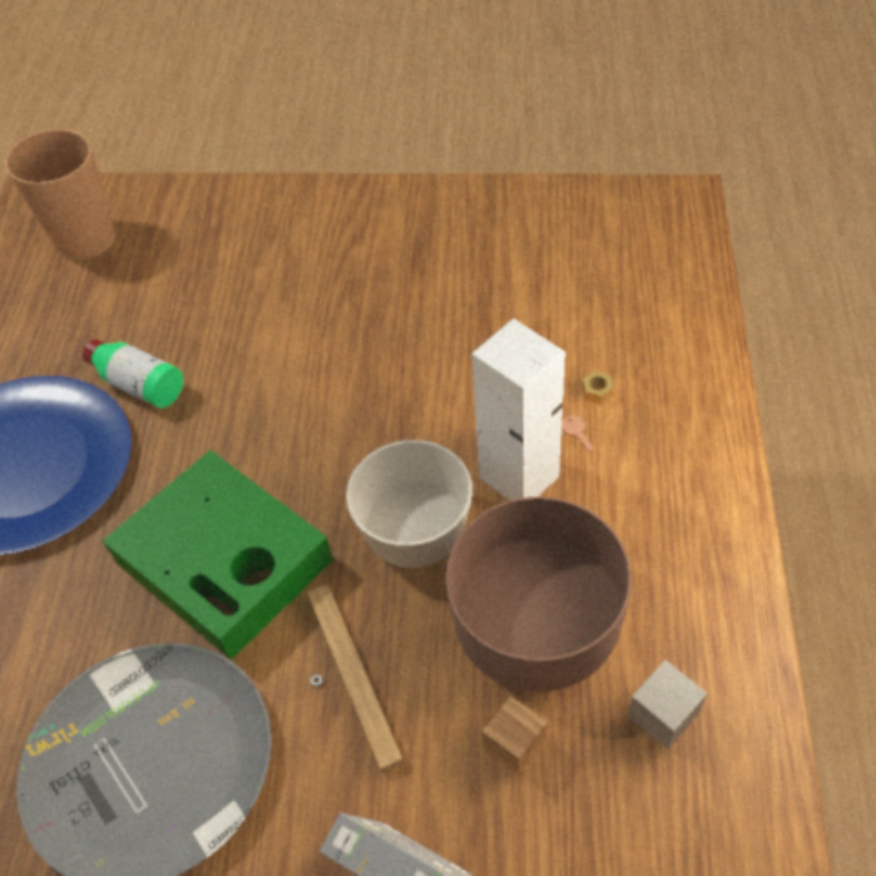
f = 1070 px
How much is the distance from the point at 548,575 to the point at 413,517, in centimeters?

16

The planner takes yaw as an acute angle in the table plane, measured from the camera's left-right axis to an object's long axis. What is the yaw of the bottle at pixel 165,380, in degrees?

31

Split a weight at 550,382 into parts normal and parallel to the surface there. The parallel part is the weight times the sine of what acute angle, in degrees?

90

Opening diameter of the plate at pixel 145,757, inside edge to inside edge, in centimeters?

22

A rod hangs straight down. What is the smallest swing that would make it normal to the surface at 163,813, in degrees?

0

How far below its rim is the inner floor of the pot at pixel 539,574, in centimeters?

7

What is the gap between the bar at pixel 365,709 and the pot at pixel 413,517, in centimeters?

6

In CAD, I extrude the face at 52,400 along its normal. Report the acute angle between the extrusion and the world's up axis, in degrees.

13

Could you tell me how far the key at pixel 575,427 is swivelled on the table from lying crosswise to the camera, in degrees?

65

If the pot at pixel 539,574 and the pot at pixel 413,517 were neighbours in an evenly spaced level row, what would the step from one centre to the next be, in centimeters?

17

